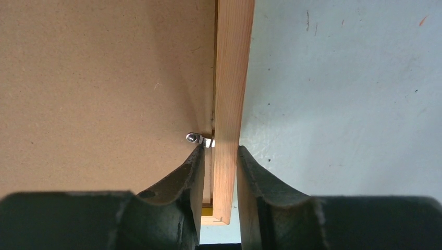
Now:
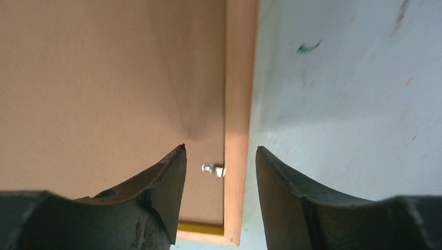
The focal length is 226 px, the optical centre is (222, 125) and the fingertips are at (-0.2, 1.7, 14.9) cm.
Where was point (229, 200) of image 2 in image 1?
[218, 173]
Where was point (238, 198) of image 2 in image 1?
[229, 171]
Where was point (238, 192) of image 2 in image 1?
[230, 165]
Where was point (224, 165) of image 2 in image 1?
[213, 134]
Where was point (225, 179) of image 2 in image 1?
[214, 150]
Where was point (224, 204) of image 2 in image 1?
[213, 179]
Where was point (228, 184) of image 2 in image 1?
[218, 156]
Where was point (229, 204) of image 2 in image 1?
[218, 178]
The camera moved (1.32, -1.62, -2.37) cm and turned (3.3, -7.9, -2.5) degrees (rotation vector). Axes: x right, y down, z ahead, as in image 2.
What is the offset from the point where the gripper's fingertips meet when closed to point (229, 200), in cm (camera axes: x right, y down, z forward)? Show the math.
Same point in image 1: (218, 173)
Lens distortion: small
Corrected for the turn = (218, 173) rotated by (-3.3, 7.9, 2.5) degrees = (247, 188)
Parallax in x = 247 - 229 = 18 px
Pixels from centre = 247 - 222 = 25 px
Depth = (focal length * move right - pixels from centre * move ahead) / parallax = (226 * 1.32 - 25 * (-2.37)) / 18 = (298.32 - (-59.25)) / 18 = 357.57 / 18 = 19.9 cm
Right of the camera = (x - centre x) * depth / focal length = (229 - 222) * 19.9 / 226 = 0.6 cm
Down from the camera = (y - centre y) * depth / focal length = (200 - 125) * 19.9 / 226 = 6.6 cm
Offset = (right, down, depth) - fingertips = (0.6, 6.6, 19.9) - (-0.2, 1.7, 14.9) = (0.8, 4.9, 5.0) cm
Between the fingers? no
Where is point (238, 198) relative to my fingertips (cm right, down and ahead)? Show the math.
Same point in image 1: (229, 171)
Lens distortion: small
Corrected for the turn = (229, 171) rotated by (-3.3, 7.9, 2.5) degrees = (258, 186)
Parallax in x = 258 - 238 = 20 px
Pixels from centre = 258 - 222 = 36 px
Depth = (focal length * move right - pixels from centre * move ahead) / parallax = (226 * 1.32 - 36 * (-2.37)) / 20 = (298.32 - (-85.32)) / 20 = 383.64 / 20 = 19.2 cm
Right of the camera = (x - centre x) * depth / focal length = (238 - 222) * 19.2 / 226 = 1.4 cm
Down from the camera = (y - centre y) * depth / focal length = (198 - 125) * 19.2 / 226 = 6.2 cm
Offset = (right, down, depth) - fingertips = (1.4, 6.2, 19.2) - (-0.2, 1.7, 14.9) = (1.6, 4.5, 4.3) cm
Between the fingers? no
